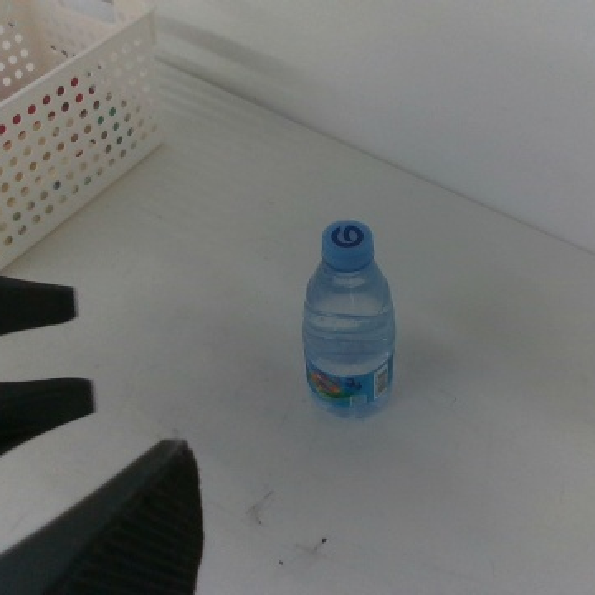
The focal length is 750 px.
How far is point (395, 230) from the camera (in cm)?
70.2
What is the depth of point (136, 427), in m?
0.552
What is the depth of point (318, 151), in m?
0.768
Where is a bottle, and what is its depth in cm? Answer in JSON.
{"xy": [349, 314], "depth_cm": 47.1}
